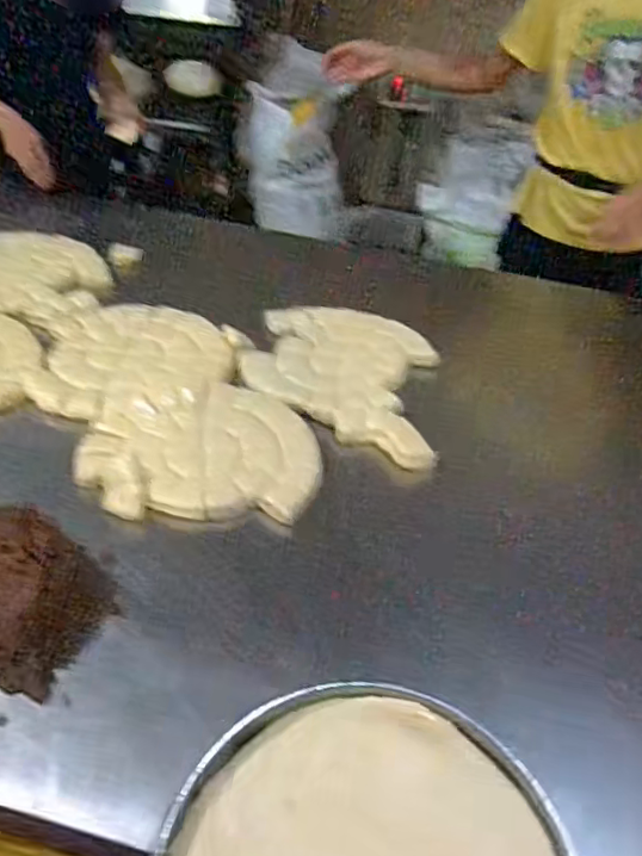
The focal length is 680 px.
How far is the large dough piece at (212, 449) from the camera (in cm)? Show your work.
Endpoints: (74, 450), (321, 456)
Real size ≈ 33.6 cm
Apparent size = √((321 − 74)² + (456 − 450)²) = 247 px
Depth = focal length × real size ÷ apparent size = 680 × 33.6 ÷ 247 = 92.5 cm
